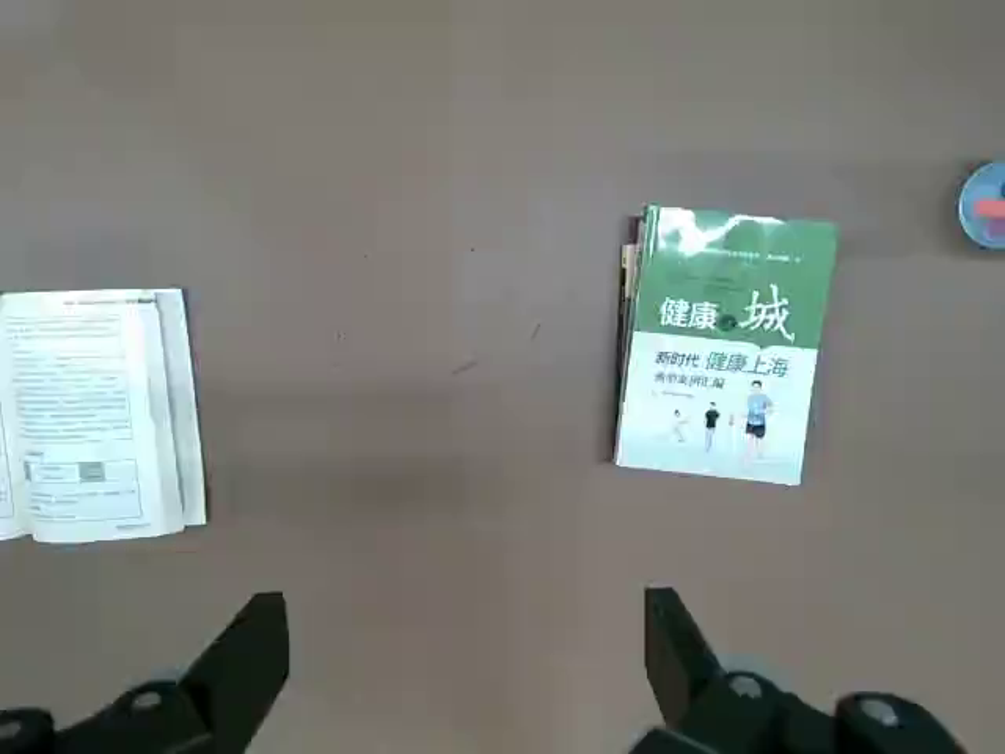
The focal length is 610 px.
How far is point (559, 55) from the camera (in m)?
0.559
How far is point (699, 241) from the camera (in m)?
0.541
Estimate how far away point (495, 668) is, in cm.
63.3
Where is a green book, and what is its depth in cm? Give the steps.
Pixel: (723, 344)
Edges: (706, 475), (735, 214)
Size in the image = √((735 - 706)² + (475 - 214)²) = 263 px
Real size ≈ 23.9 cm
Distance = focal length × real size / size in the image = 610 × 23.9 / 263 = 55.4 cm
